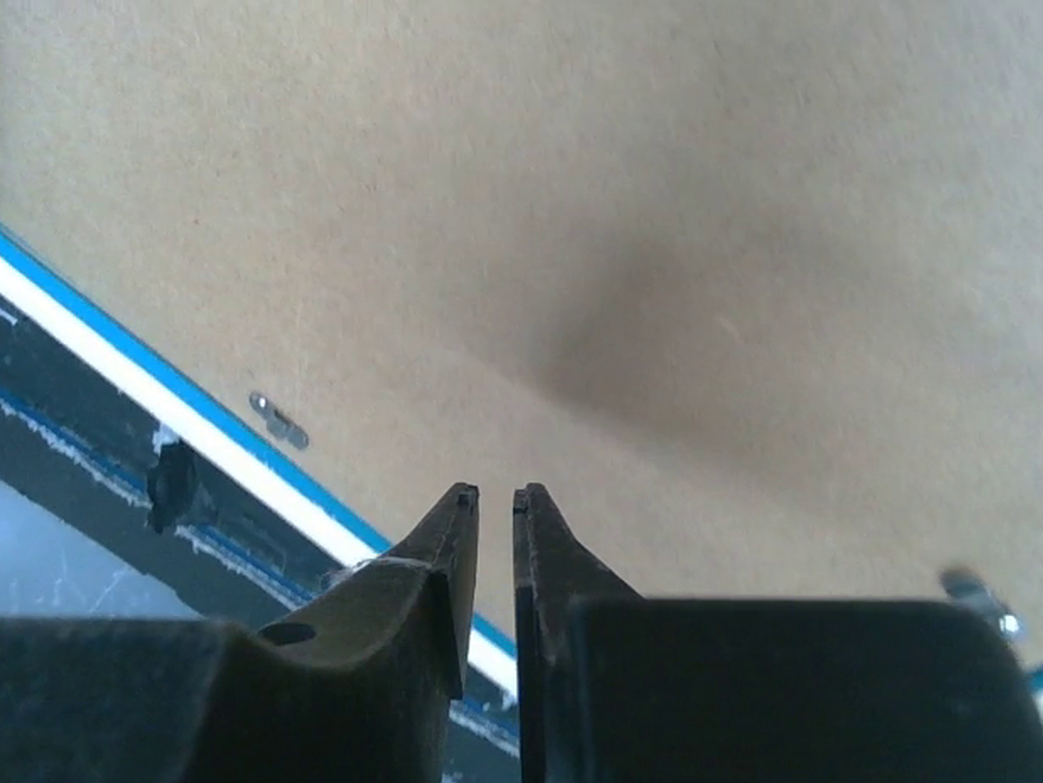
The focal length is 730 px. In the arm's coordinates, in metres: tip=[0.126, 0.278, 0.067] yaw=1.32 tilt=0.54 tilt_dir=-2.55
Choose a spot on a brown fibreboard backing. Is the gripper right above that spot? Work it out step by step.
Brown fibreboard backing: pixel (758, 269)
Spot straight below the gripper: (560, 412)
Gap right in the image ≈ 0.041 m
Gap up in the image ≈ 0.042 m
Image right, in the arm's axes = (cos(yaw), sin(yaw)) = (cos(1.32), sin(1.32)) = (0.248, 0.969)
Image up, in the arm's axes = (-sin(yaw), cos(yaw)) = (-0.969, 0.248)
Move = gap right × image right + gap up × image up = 0.041 × (0.248, 0.969) + 0.042 × (-0.969, 0.248) = (-0.031, 0.050) m
Target = tip + move = (0.126, 0.278) + (-0.031, 0.050) = (0.095, 0.328) m
Length of the move = √((-0.031)² + 0.050²) = 0.059 m
Lined up (within 0.02 m)? 0.059 ≥ 0.02, so no
